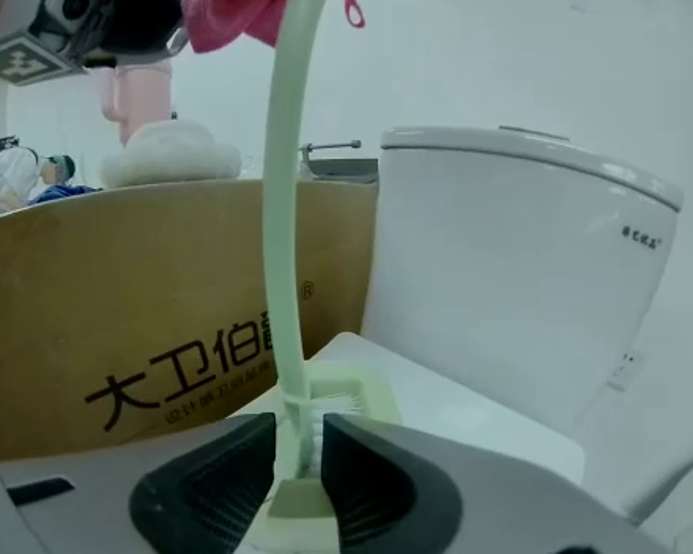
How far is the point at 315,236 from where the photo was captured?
0.42 m

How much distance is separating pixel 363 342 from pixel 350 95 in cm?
57.0

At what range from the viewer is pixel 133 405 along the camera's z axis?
220mm

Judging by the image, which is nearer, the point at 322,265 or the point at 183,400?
the point at 183,400

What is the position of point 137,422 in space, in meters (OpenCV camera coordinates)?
(-0.304, 0.218, 0.227)

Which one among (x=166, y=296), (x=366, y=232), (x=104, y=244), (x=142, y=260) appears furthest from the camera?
(x=366, y=232)

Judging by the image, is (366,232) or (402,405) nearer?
(402,405)

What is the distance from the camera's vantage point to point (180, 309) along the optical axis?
25.5 centimetres

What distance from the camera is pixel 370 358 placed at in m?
0.34

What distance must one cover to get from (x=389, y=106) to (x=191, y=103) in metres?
1.07

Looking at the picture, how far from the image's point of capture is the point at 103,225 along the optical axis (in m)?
0.16

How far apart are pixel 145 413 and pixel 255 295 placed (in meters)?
0.26

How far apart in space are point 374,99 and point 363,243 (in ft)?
1.11

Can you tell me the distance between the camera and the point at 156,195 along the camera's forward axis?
0.20 metres

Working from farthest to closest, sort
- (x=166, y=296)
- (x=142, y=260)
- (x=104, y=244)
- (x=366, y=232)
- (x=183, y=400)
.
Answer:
1. (x=366, y=232)
2. (x=183, y=400)
3. (x=166, y=296)
4. (x=142, y=260)
5. (x=104, y=244)

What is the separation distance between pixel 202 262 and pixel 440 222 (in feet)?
0.99

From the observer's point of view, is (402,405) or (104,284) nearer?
(104,284)

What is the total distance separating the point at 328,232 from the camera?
444 millimetres

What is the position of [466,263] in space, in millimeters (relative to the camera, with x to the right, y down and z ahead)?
(148, -18, 288)

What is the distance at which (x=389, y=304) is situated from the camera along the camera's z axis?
367mm

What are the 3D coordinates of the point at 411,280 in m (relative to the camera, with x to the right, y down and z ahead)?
(0.092, 0.005, 0.337)

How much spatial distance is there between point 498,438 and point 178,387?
1.448 feet

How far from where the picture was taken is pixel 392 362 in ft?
1.11
